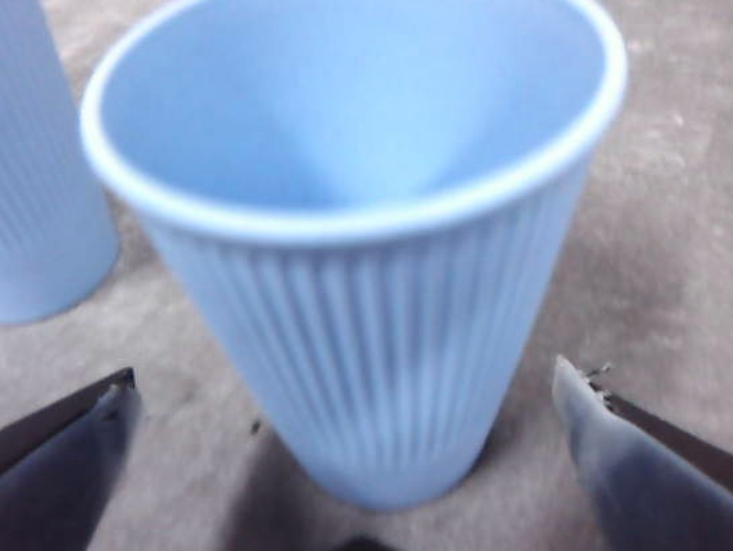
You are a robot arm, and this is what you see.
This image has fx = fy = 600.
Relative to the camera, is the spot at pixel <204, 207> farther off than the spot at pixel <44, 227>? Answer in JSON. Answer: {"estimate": false}
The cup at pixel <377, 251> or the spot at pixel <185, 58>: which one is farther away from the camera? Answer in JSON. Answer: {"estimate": "spot at pixel <185, 58>"}
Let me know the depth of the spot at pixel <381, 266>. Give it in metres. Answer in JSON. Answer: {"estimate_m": 0.075}
